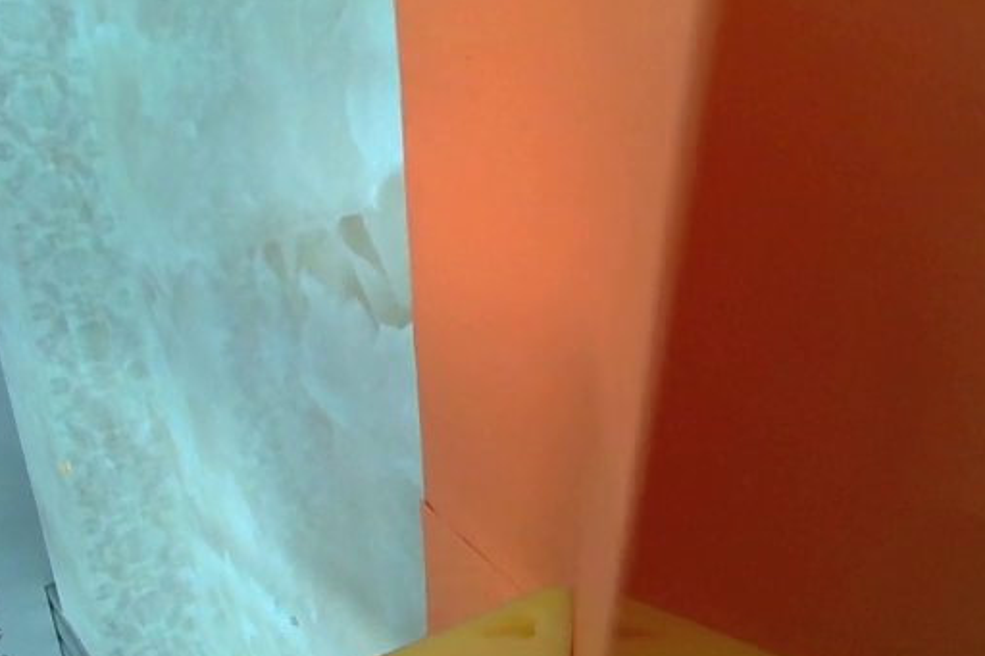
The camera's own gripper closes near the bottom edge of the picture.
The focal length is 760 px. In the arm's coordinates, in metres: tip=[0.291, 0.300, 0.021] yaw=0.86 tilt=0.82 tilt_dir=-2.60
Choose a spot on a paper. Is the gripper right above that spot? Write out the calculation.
Paper: at (862, 254)
Spot straight below the gripper: (628, 595)
Offset right in the picture ~ 0.028 m
Offset up in the picture ~ 0.047 m
Picture right, in the arm's axes = (cos(yaw), sin(yaw)) = (cos(0.86), sin(0.86)) = (0.652, 0.758)
Picture up, in the arm's axes = (-sin(yaw), cos(yaw)) = (-0.758, 0.652)
Move = offset right * picture right + offset up * picture up = 0.028 * (0.652, 0.758) + 0.047 * (-0.758, 0.652) = (-0.017, 0.052) m
Target = tip + move = (0.291, 0.300) + (-0.017, 0.052) = (0.274, 0.352) m
Distance to move = sqrt((-0.017)**2 + 0.052**2) = 0.055 m
Lined up (within 0.02 m)? 0.055 >= 0.02, so no
